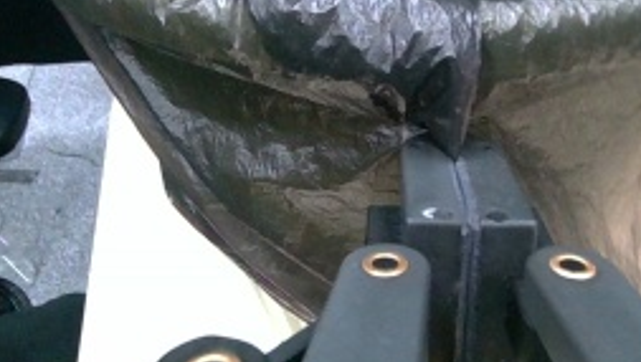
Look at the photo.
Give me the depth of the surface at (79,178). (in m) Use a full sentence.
The scene depth at the surface at (79,178) is 1.325m.
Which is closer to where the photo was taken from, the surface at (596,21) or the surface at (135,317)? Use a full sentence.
Out of the surface at (596,21) and the surface at (135,317), closest to the camera is the surface at (596,21).
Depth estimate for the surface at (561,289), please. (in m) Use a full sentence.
The surface at (561,289) lies at roughly 0.064m from the camera.
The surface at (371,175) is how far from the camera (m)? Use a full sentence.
Measured from the camera, the surface at (371,175) is 0.109m away.
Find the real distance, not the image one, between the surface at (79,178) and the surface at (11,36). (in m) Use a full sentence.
Measured in 3D, the distance from the surface at (79,178) to the surface at (11,36) is 0.336m.
